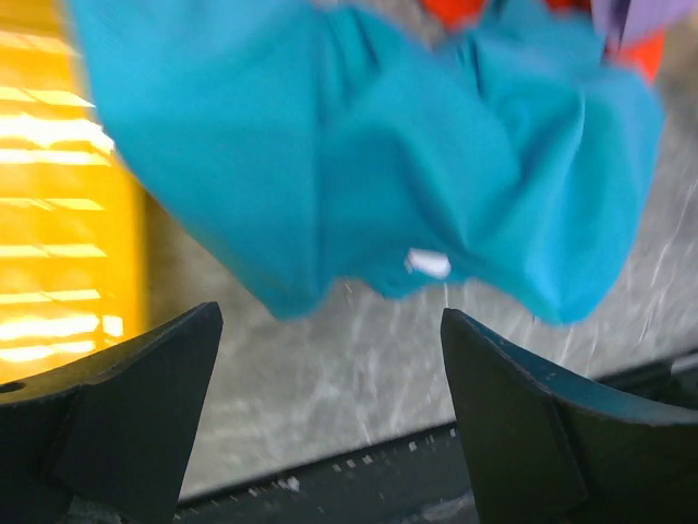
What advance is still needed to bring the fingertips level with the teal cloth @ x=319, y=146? Around 8.7 cm.
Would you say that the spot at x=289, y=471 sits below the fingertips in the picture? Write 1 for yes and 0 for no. 1.
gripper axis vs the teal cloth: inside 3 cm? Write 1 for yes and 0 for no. 1
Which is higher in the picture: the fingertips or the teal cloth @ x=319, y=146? The teal cloth @ x=319, y=146.
